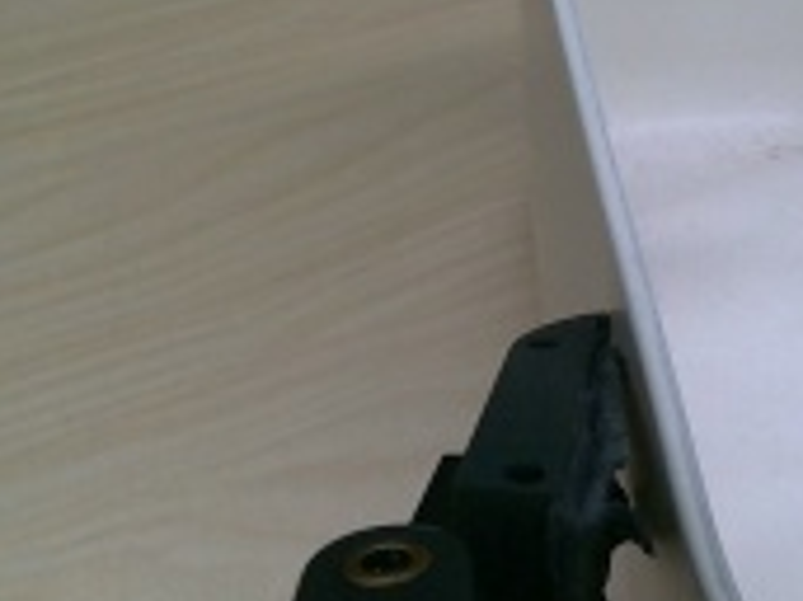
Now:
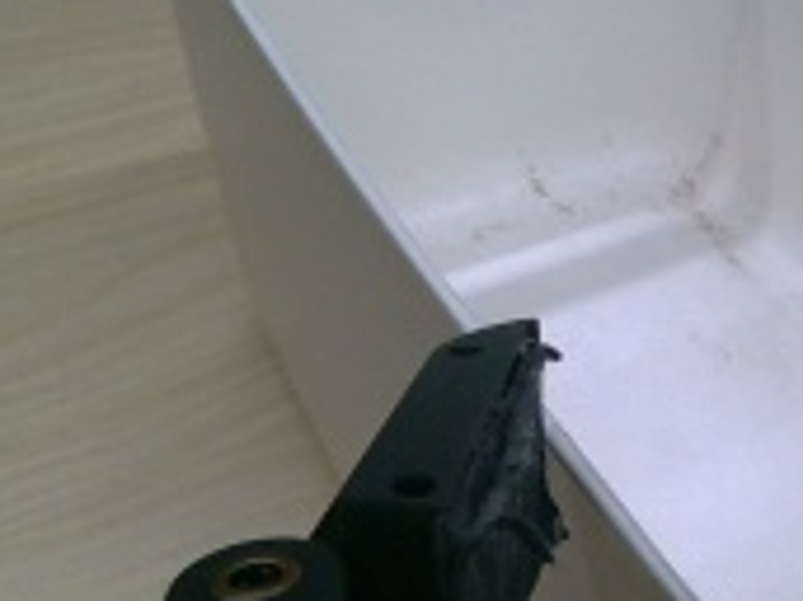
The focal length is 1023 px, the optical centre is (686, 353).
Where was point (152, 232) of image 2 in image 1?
[267, 114]
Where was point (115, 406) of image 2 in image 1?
[230, 290]
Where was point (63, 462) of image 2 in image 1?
[179, 345]
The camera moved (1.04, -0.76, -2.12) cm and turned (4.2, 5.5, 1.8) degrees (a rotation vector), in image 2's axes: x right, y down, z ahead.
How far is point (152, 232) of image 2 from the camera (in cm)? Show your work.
In image 1: (267, 114)
Lens distortion: small
Corrected for the turn = (267, 114) rotated by (-4.2, -5.5, -1.8) degrees = (148, 198)
Parallax in y = 198 − 232 = -34 px
Pixels from centre = 198 − 353 = -155 px
Depth = (focal length × move down − pixels from centre × move ahead) ÷ parallax = (1023 × (-0.76) − (-155) × (-2.12)) ÷ (-34) = (-777.48 − 328.6) ÷ (-34) = -1106.08 ÷ (-34) = 32.5 cm
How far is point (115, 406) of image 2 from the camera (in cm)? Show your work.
In image 1: (230, 290)
Lens distortion: small
Corrected for the turn = (230, 290) rotated by (-4.2, -5.5, -1.8) degrees = (107, 380)
Parallax in y = 380 − 406 = -26 px
Pixels from centre = 380 − 353 = 27 px
Depth = (focal length × move down − pixels from centre × move ahead) ÷ parallax = (1023 × (-0.76) − 27 × (-2.12)) ÷ (-26) = (-777.48 − (-57.24)) ÷ (-26) = -720.24 ÷ (-26) = 27.7 cm
